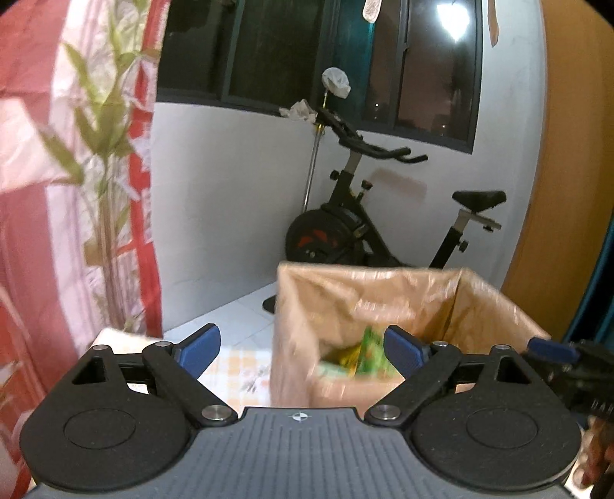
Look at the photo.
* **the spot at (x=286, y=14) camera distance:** 48.0 in
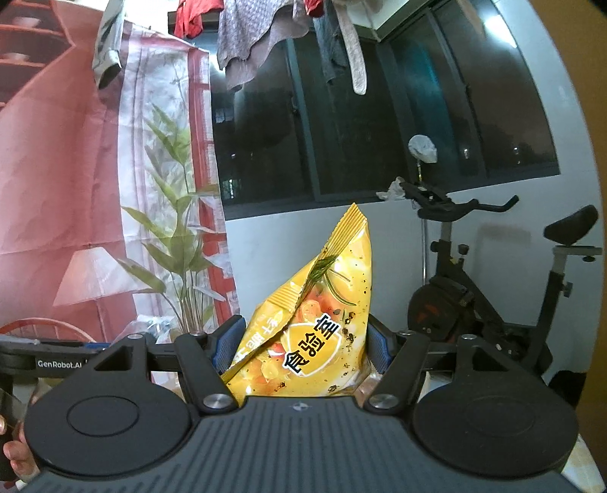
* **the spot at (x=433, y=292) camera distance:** 48.6 in
